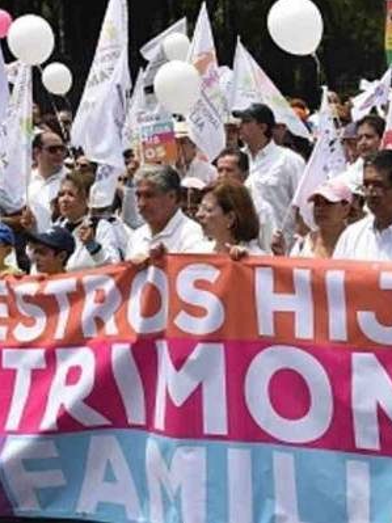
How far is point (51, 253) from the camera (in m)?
14.21
